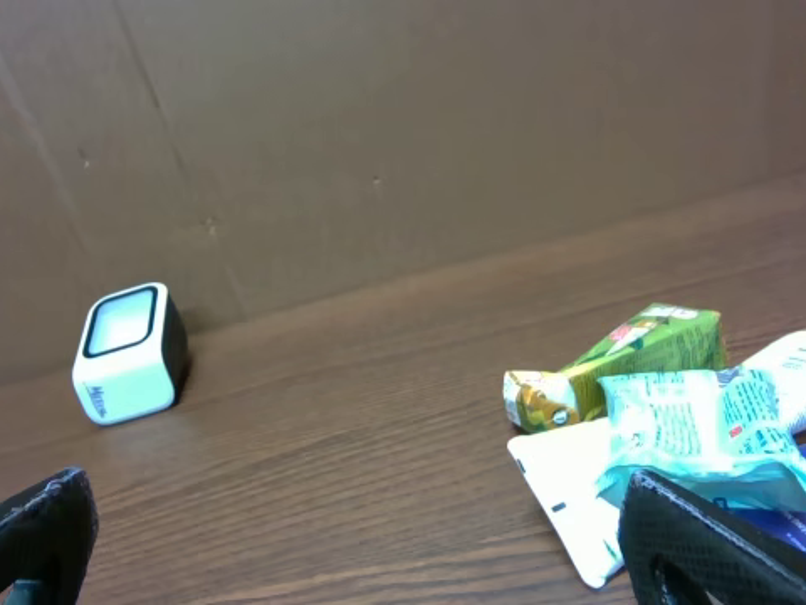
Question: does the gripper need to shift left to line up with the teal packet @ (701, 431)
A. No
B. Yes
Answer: A

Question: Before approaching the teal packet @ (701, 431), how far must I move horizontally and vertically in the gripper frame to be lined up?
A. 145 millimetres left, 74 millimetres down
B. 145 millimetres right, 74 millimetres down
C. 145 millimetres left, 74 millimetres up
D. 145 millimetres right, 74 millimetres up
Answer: B

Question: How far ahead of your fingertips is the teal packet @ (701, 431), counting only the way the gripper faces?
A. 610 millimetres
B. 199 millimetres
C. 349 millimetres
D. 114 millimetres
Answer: D

